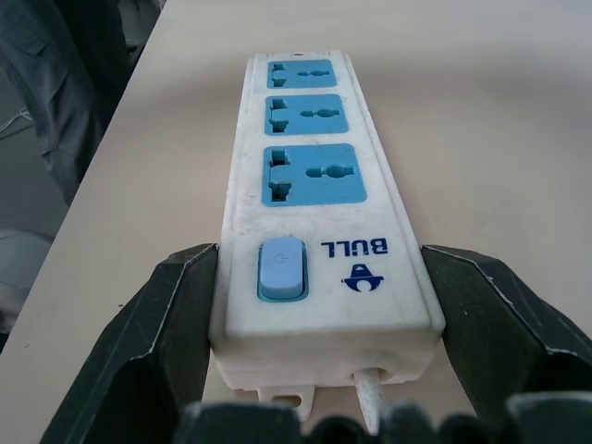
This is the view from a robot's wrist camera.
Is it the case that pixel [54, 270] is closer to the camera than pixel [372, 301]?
No.

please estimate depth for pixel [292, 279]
Roughly 8.5 cm.

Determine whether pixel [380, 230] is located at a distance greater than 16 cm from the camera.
No.

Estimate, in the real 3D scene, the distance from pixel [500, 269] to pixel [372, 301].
~2.7 cm

